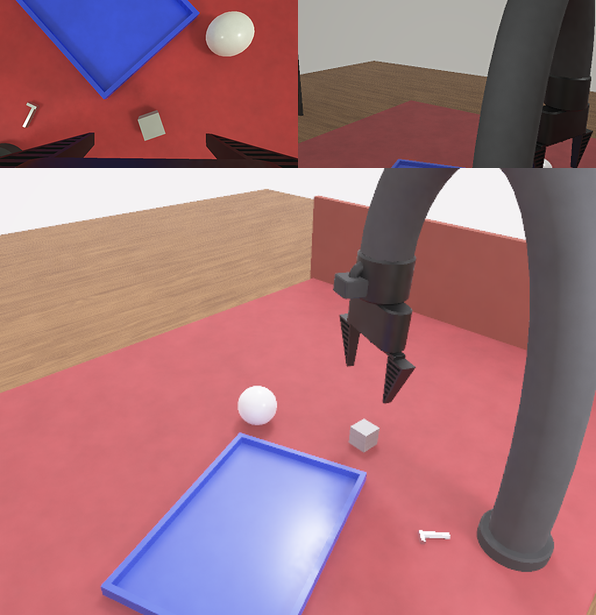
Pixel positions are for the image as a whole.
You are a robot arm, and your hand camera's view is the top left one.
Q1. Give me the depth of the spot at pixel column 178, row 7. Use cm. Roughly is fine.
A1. The camera is separated from the spot at pixel column 178, row 7 by 27 cm.

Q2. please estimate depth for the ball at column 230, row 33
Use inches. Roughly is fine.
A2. The ball at column 230, row 33 sits 8 in from the camera.

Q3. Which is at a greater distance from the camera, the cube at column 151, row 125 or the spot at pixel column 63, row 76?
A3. Measured from the camera, the farther of the cube at column 151, row 125 and the spot at pixel column 63, row 76 is the spot at pixel column 63, row 76.

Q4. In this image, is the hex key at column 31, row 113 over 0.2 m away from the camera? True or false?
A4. true

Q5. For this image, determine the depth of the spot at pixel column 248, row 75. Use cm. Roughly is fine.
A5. The camera is separated from the spot at pixel column 248, row 75 by 26 cm.

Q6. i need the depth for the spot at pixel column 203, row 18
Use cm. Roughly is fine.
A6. In camera coordinates, the spot at pixel column 203, row 18 has a depth of 27 cm.

